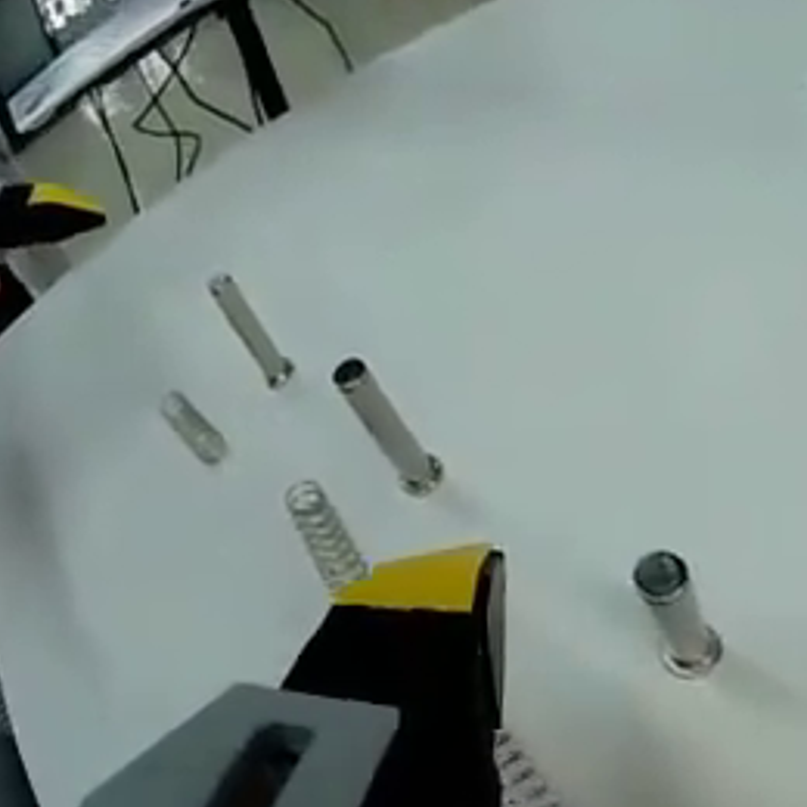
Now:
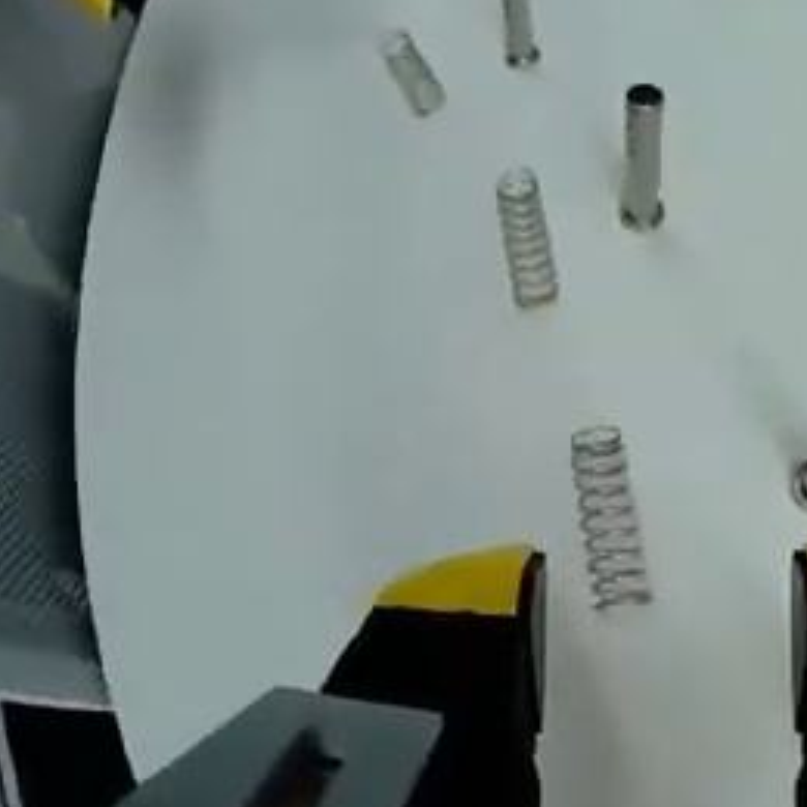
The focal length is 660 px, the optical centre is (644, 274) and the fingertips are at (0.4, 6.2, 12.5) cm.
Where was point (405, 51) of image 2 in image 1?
[181, 409]
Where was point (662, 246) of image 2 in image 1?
[449, 499]
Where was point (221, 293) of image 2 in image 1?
[114, 690]
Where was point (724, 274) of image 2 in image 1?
[509, 500]
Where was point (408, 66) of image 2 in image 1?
[187, 423]
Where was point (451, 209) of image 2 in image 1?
[260, 545]
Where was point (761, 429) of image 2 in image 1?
[619, 625]
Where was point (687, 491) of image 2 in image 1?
[570, 700]
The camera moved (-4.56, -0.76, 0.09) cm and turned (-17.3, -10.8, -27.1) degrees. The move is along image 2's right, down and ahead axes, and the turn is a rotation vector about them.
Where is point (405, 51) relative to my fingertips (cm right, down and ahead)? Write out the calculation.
Match in image 1: (181, 409)
Lens distortion: too large to triangulate
Depth by eye ≈ 28.3 cm
Right of the camera ≈ -11.3 cm
Down from the camera ≈ -10.5 cm
Offset = (right, down, depth) − fingertips = (-11.3, -10.5, 28.3) − (0.4, 6.2, 12.5) = (-11.7, -16.7, 15.8) cm
Would closing now pinch that exact spot? no
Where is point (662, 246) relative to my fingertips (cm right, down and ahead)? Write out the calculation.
Match in image 1: (449, 499)
Lens distortion: too large to triangulate
Depth by eye ≈ 23.2 cm
Right of the camera = (x − centre x) × depth ÷ focal length = (662 − 644) × 23.2 ÷ 660 = 0.6 cm
Down from the camera = (y − centre y) × depth ÷ focal length = (246 − 274) × 23.2 ÷ 660 = -1.0 cm
Offset = (right, down, depth) − fingertips = (0.6, -1.0, 23.2) − (0.4, 6.2, 12.5) = (0.2, -7.2, 10.7) cm
Would closing now pinch that exact spot? no
